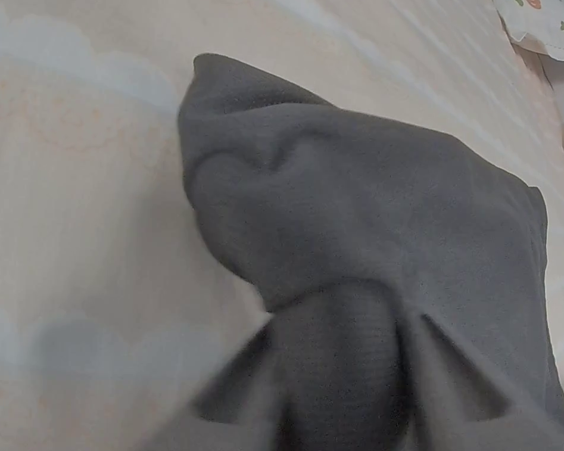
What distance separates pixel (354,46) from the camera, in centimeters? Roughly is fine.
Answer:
15 cm
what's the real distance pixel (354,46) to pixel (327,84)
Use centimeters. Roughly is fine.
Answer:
4 cm
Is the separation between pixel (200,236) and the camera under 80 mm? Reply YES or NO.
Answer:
NO
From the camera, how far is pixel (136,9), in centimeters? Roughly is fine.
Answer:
9 cm
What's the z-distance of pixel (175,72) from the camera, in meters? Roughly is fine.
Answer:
0.10 m
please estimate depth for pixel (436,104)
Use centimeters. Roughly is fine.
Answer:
20 cm
